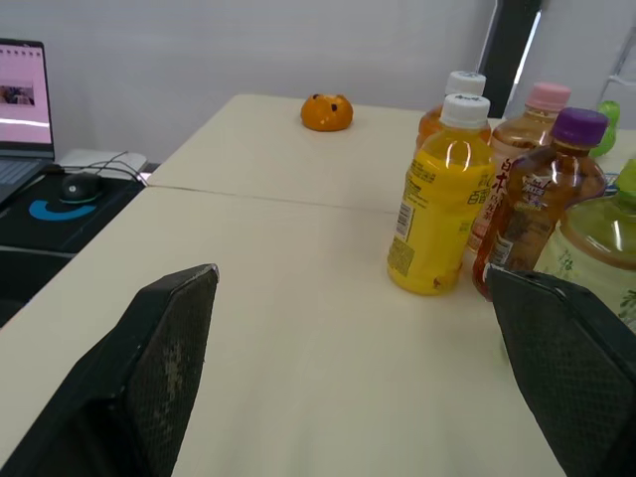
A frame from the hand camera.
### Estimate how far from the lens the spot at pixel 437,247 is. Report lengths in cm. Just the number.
29.7

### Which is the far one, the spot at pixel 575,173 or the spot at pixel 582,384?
spot at pixel 575,173

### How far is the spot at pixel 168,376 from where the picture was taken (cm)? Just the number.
6.9

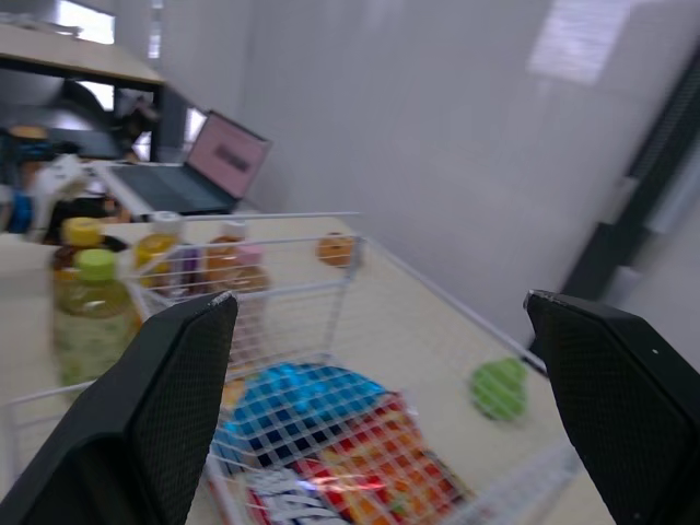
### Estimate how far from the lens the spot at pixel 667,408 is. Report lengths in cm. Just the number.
6.1

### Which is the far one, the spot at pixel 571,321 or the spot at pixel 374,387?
spot at pixel 374,387

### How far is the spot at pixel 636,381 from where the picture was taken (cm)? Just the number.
6.7

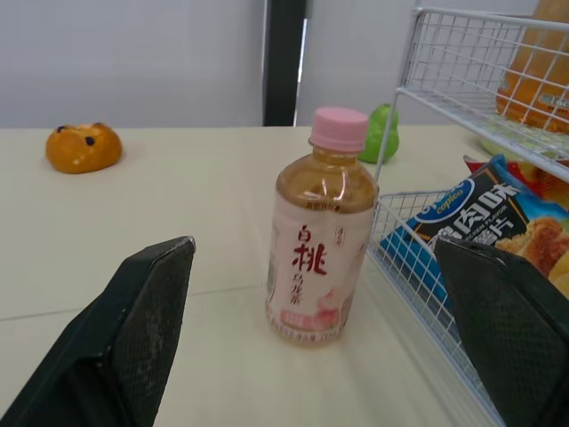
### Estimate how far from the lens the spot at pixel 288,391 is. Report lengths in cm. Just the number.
22.1

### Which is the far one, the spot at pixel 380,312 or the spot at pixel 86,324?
spot at pixel 380,312

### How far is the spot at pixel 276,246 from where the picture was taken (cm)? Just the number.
21.4

